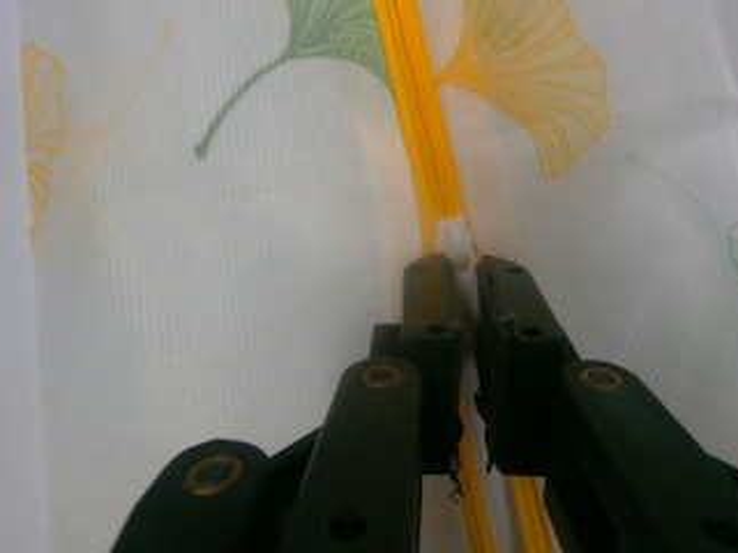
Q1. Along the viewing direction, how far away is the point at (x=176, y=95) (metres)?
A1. 0.125 metres.

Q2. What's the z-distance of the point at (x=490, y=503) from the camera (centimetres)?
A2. 9.3 centimetres.

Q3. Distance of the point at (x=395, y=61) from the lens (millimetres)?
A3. 121 millimetres.

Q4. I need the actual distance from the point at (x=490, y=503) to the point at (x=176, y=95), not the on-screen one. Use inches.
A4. 4.5 inches.

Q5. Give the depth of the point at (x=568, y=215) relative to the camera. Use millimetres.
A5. 119 millimetres.

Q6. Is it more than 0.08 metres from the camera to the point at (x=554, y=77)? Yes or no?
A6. Yes.

